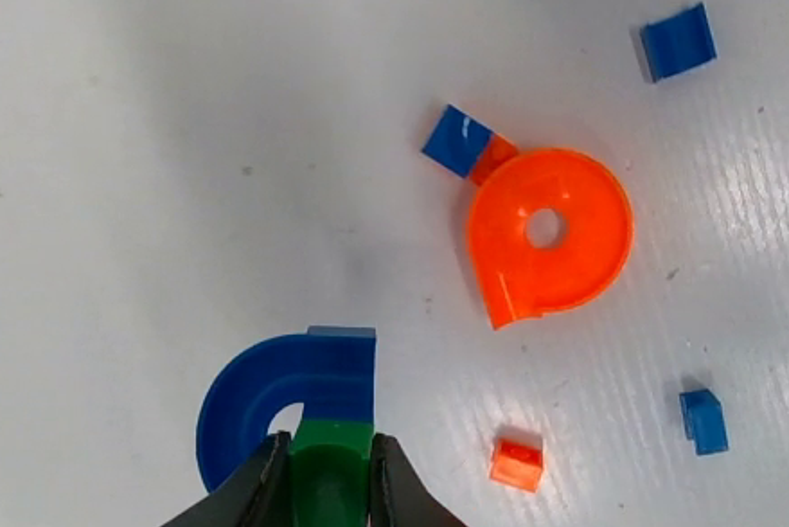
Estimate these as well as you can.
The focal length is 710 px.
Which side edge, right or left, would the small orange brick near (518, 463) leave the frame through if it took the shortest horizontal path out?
Right.
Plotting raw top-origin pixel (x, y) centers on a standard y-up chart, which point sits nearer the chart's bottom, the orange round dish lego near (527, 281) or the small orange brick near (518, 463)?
The orange round dish lego.
